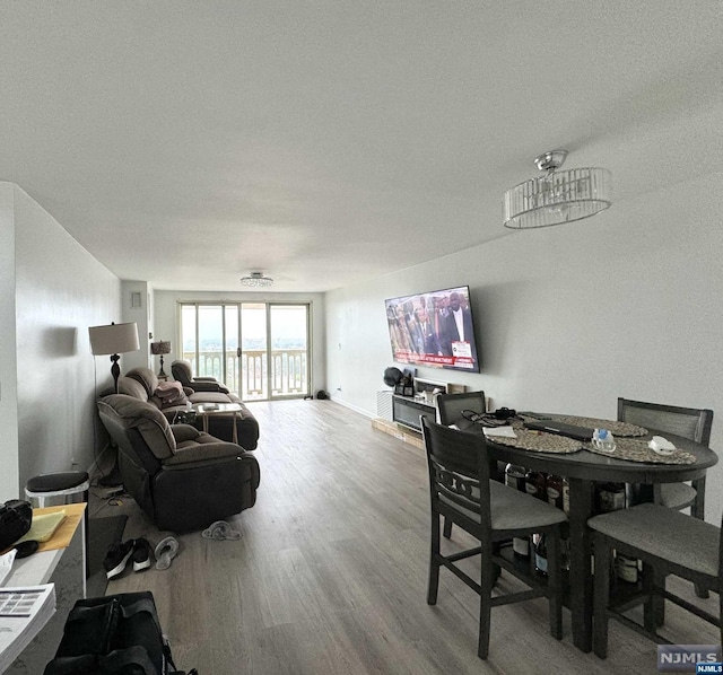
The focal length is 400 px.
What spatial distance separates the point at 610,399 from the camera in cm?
297

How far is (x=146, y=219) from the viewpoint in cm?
313

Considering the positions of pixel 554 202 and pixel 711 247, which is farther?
pixel 711 247

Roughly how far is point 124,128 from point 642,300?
3.16 metres

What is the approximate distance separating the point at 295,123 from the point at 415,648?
7.67 ft

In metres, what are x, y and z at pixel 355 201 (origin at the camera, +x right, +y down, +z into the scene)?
(-0.04, -0.93, 2.78)

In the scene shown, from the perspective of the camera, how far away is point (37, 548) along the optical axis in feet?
4.44

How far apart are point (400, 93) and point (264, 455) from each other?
414 centimetres

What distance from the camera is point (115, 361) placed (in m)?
4.28

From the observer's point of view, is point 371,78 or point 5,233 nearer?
point 371,78

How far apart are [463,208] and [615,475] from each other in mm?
2060

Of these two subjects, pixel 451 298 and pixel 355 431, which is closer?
pixel 451 298

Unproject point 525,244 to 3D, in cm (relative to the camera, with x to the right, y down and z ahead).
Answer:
(149, -85, 367)

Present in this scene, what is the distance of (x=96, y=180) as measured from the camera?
7.64ft

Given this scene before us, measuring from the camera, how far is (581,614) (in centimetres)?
175

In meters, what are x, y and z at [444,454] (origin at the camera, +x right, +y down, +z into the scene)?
(0.39, 0.55, 1.89)

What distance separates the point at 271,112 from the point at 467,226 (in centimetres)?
225

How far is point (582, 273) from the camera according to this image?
3.15m

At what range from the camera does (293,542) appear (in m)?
2.72

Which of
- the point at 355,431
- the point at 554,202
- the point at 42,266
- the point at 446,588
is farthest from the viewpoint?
the point at 355,431

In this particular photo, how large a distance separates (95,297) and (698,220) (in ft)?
18.3

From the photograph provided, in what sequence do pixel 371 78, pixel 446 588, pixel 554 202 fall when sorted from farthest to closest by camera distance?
pixel 446 588, pixel 554 202, pixel 371 78

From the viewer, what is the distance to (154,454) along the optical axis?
9.30 feet
